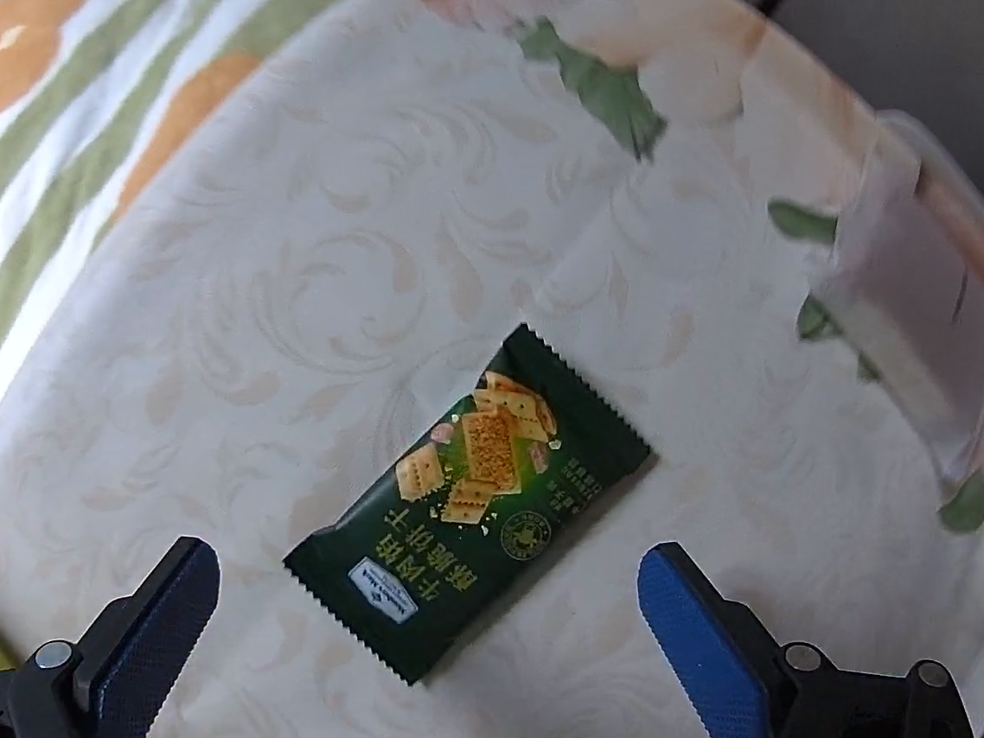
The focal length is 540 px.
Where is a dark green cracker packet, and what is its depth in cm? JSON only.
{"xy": [490, 486], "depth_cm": 13.9}
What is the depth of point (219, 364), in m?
0.159
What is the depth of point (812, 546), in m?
0.143
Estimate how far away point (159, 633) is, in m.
0.081
